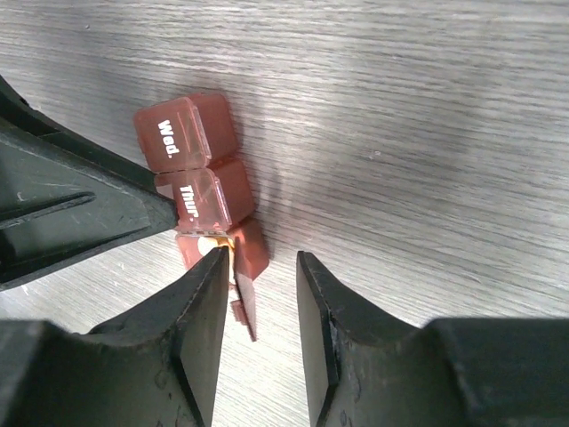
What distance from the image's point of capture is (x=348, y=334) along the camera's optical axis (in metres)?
0.069

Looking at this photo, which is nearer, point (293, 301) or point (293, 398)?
point (293, 301)

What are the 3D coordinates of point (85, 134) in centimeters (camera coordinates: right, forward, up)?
(-11.8, 22.2, 4.7)

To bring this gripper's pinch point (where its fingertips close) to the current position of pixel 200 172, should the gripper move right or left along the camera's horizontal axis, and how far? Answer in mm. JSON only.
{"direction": "left", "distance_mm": 25}

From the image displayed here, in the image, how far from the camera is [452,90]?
0.122m

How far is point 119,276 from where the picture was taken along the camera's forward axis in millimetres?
266

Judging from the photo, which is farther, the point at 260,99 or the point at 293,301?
the point at 293,301

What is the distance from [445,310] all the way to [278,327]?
8.7 centimetres

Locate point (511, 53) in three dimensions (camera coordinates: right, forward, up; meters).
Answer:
(0.064, 0.111, 0.045)

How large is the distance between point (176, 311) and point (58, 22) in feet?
0.630

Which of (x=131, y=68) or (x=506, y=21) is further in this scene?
(x=131, y=68)

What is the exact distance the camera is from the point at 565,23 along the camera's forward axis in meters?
0.103

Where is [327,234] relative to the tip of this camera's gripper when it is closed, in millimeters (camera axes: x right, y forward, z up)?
(28, 17, 8)

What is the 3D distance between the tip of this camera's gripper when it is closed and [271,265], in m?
0.041

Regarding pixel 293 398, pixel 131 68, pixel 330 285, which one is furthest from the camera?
pixel 293 398

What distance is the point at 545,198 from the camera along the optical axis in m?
0.121

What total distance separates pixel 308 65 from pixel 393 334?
104mm

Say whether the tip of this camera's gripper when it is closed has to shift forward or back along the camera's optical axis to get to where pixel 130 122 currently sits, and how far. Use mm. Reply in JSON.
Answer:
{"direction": "forward", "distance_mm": 50}

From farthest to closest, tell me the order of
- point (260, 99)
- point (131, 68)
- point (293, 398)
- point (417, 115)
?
point (293, 398) > point (131, 68) > point (260, 99) > point (417, 115)

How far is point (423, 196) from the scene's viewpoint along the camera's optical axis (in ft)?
0.457

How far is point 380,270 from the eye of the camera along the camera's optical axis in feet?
0.526

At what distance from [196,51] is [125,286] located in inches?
6.95

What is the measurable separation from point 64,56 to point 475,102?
0.205 meters

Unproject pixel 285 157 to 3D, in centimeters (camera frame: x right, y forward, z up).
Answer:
(0.0, 16.1, 2.4)

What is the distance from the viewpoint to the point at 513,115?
11.7 centimetres

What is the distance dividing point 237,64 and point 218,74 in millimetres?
11

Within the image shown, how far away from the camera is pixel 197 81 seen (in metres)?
0.168
